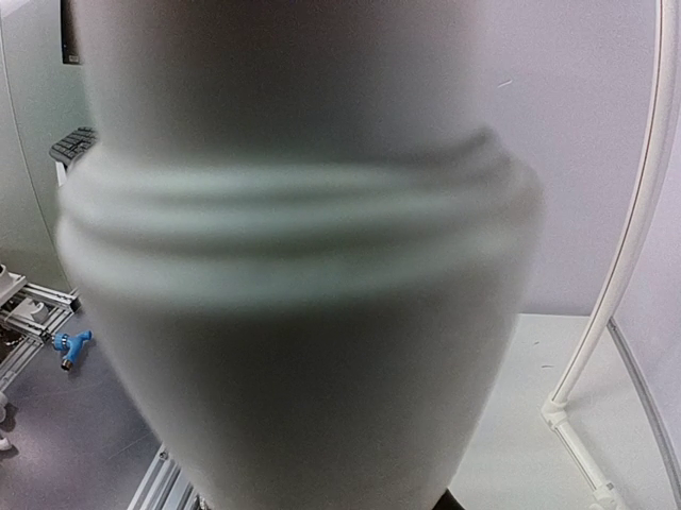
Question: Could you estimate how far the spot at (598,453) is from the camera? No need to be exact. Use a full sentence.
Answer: Measured from the camera, the spot at (598,453) is 41 cm away.

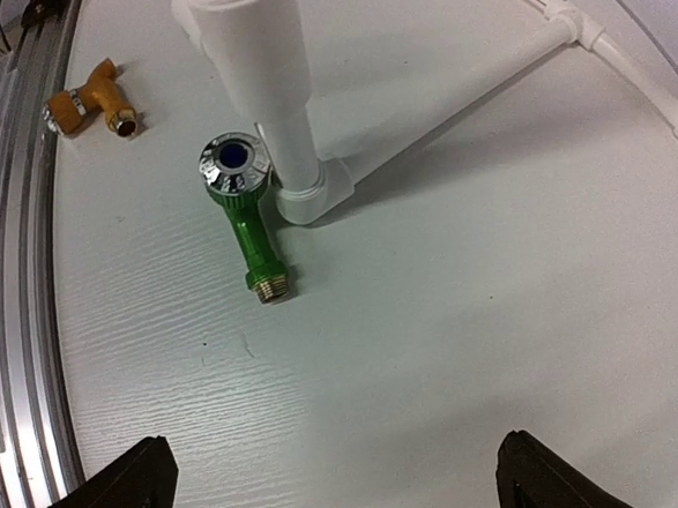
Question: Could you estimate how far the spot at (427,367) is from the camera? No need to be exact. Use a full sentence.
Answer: Measured from the camera, the spot at (427,367) is 24 cm away.

